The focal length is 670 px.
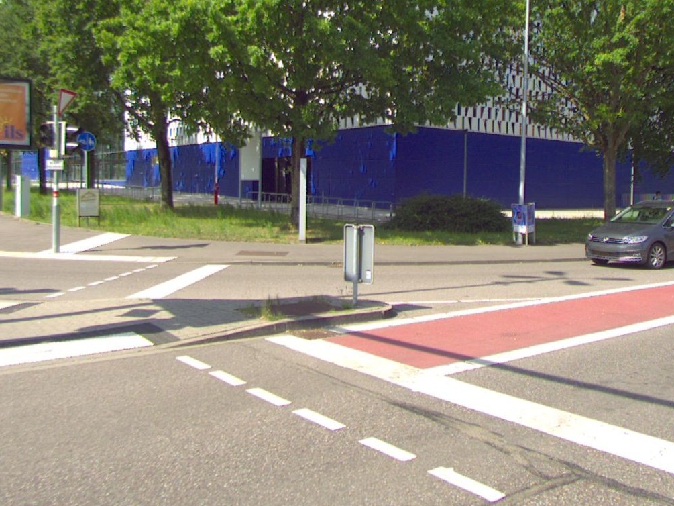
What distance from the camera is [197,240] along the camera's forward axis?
19.2 m

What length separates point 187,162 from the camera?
58.3 meters

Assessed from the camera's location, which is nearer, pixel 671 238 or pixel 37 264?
pixel 37 264

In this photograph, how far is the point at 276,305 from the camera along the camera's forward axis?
28.8ft

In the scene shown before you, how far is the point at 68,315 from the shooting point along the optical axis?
326 inches

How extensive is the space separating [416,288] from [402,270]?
320 cm

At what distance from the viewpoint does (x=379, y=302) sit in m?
9.05

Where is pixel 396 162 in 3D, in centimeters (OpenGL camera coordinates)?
(333, 489, -3707)

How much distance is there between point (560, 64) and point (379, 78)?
7062mm

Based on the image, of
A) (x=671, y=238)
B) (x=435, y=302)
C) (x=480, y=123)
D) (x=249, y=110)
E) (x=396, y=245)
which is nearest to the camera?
(x=435, y=302)

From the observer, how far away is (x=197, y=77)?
65.1ft

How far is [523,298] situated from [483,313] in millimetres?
1596

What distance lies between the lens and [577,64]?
80.6ft

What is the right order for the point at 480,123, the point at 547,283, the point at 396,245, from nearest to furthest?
the point at 547,283 → the point at 396,245 → the point at 480,123

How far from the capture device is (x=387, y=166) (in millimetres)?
37584

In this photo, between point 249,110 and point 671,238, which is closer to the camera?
point 671,238

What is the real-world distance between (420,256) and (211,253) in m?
5.25

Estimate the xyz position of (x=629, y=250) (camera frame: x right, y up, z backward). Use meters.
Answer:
(6.98, 0.05, -15.65)

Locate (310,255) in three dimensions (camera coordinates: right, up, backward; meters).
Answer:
(-0.65, -0.04, -16.68)

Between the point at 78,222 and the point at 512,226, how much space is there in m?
15.2

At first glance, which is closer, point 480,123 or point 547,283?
point 547,283

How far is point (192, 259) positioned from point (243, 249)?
6.84 ft

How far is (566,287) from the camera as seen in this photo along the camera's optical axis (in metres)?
11.7
